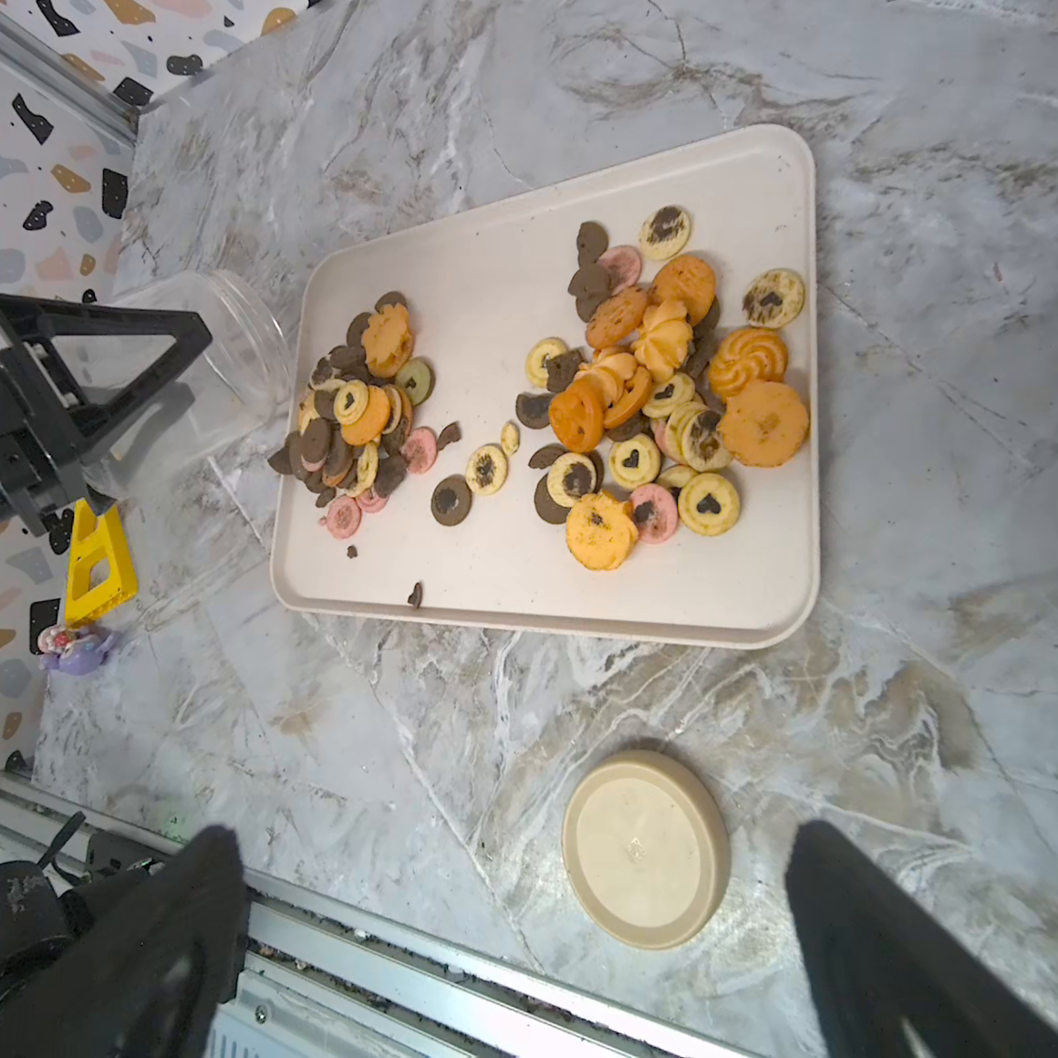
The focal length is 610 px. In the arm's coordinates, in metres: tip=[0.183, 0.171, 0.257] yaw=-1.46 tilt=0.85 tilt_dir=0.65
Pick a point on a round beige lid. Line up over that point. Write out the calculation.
Round beige lid: at (642, 832)
Spot straight below the gripper: (767, 729)
Error right in the picture ≈ -0.059 m
Error up in the picture ≈ -0.047 m
Picture right, in the arm's axes = (cos(yaw), sin(yaw)) = (cos(-1.46), sin(-1.46)) = (0.111, -0.994)
Picture up, in the arm's axes = (-sin(yaw), cos(yaw)) = (0.994, 0.111)
Move = error right × picture right + error up × picture up = -0.059 × (0.111, -0.994) + (-0.047) × (0.994, 0.111) = (-0.053, 0.053) m
Target = tip + move = (0.183, 0.171) + (-0.053, 0.053) = (0.130, 0.224) m
Length of the move = √((-0.053)² + 0.053²) = 0.075 m
Lined up to begin with (within 0.02 m)? 0.075 ≥ 0.02, so no
